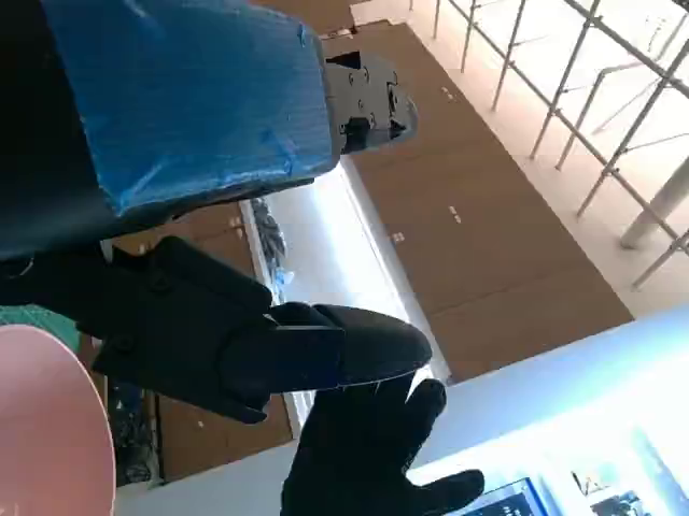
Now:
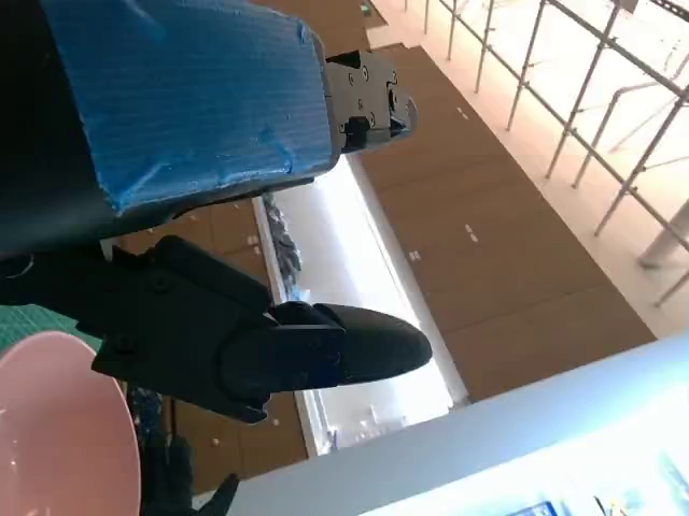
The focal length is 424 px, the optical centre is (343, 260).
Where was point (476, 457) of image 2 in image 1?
[458, 436]
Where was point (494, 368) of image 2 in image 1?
[477, 348]
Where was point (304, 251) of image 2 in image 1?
[287, 232]
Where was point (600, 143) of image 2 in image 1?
[583, 124]
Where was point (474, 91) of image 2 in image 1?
[460, 71]
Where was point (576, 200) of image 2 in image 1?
[559, 182]
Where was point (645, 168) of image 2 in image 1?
[627, 149]
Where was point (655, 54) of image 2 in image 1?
[639, 34]
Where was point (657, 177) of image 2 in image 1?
[637, 159]
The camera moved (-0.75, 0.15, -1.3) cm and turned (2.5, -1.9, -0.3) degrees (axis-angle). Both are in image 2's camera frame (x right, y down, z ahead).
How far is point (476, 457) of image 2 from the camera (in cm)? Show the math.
In image 1: (458, 436)
Lens distortion: small
Corrected for the turn = (458, 436) rotated by (-2.5, 1.9, 0.3) degrees = (475, 461)
Disparity in y = 461 - 457 = 4 px, too small to triangulate
Estimated depth ≈ 92.4 cm
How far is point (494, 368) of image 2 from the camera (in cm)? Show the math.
In image 1: (477, 348)
Lens distortion: small
Corrected for the turn = (477, 348) rotated by (-2.5, 1.9, 0.3) degrees = (494, 369)
Disparity in y = 369 - 368 = 1 px, too small to triangulate
Estimated depth ≈ 169.3 cm
